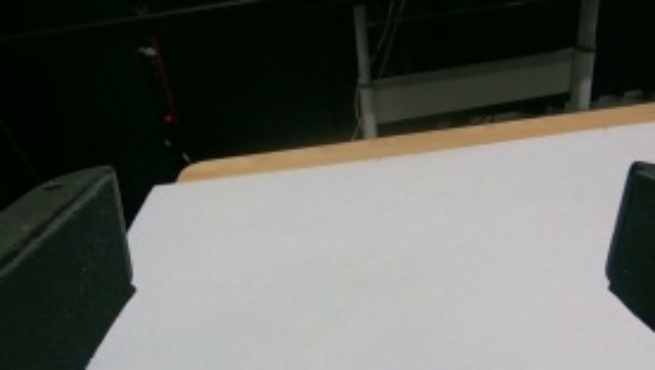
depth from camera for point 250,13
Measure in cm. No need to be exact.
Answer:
107 centimeters
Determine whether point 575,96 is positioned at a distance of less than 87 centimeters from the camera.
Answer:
Nope
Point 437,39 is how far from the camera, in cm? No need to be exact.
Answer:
222 centimeters
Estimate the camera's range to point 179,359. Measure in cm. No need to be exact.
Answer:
27 centimeters
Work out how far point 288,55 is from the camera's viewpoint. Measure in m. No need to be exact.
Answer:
2.00 meters
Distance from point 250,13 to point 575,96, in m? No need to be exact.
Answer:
1.35 meters
